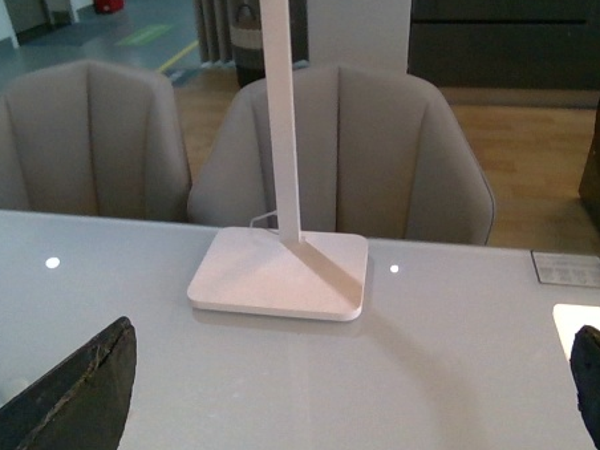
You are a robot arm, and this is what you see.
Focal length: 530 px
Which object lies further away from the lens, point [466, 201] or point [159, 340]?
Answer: point [466, 201]
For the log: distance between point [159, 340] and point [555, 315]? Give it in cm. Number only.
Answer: 48.1
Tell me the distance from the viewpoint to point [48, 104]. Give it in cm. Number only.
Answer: 102.0
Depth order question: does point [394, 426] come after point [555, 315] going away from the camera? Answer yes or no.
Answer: no
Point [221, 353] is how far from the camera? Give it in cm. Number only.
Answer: 61.2
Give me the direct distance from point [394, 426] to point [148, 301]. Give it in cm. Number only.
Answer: 35.3
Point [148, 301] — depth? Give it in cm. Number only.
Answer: 69.4
